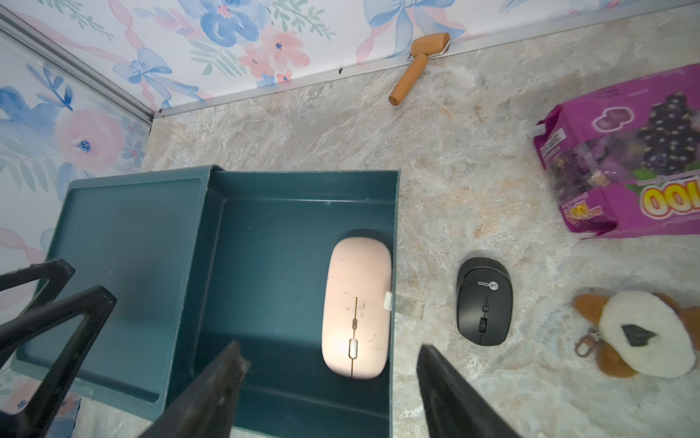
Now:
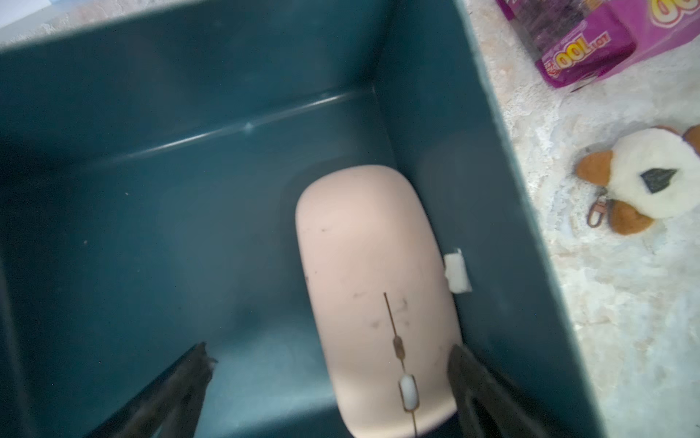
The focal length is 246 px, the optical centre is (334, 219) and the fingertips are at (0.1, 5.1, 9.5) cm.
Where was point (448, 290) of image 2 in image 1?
[383, 307]
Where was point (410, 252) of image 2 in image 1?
[375, 285]
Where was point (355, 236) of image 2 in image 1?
[354, 268]
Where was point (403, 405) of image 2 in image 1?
[349, 353]
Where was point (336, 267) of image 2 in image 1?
[340, 278]
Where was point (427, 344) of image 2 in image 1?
[368, 329]
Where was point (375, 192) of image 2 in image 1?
[371, 253]
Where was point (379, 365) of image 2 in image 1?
[343, 328]
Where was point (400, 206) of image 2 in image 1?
[380, 263]
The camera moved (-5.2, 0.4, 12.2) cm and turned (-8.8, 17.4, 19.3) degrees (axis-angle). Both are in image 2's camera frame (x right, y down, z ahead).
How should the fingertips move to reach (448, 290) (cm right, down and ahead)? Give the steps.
Same point in image 1: (383, 307)
Lens distortion: small
Without the rotation = (383, 307) rotated by (8.8, -17.4, -19.3) degrees = (327, 257)
Parallax in x = 327 − 448 = -121 px
Pixels from centre = 327 − 334 = -7 px
Depth = (focal length × move right − pixels from centre × move ahead) / parallax = (246 × (-5.2) − (-7) × 12.2) / (-121) = (-1279.2 − (-85.4)) / (-121) = -1193.8 / (-121) = 9.9 cm
Right of the camera = (x − centre x) × depth / focal length = (448 − 334) × 9.9 / 246 = 4.6 cm
Down from the camera = (y − centre y) × depth / focal length = (290 − 219) × 9.9 / 246 = 2.9 cm
From the fingertips = (right, down, depth) − fingertips = (4.6, 2.9, 9.9) − (0.1, 5.1, 9.5) = (4.5, -2.2, 0.4) cm
Would closing now pinch that exact spot? no
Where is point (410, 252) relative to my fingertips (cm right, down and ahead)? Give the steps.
Same point in image 1: (375, 285)
Lens distortion: small
Without the rotation = (375, 285) rotated by (8.8, -17.4, -19.3) degrees = (313, 241)
Parallax in x = 313 − 410 = -97 px
Pixels from centre = 313 − 334 = -21 px
Depth = (focal length × move right − pixels from centre × move ahead) / parallax = (246 × (-5.2) − (-21) × 12.2) / (-97) = (-1279.2 − (-256.2)) / (-97) = -1023 / (-97) = 10.5 cm
Right of the camera = (x − centre x) × depth / focal length = (410 − 334) × 10.5 / 246 = 3.2 cm
Down from the camera = (y − centre y) × depth / focal length = (252 − 219) × 10.5 / 246 = 1.4 cm
From the fingertips = (right, down, depth) − fingertips = (3.2, 1.4, 10.5) − (0.1, 5.1, 9.5) = (3.1, -3.7, 1.0) cm
Would closing now pinch that exact spot? no
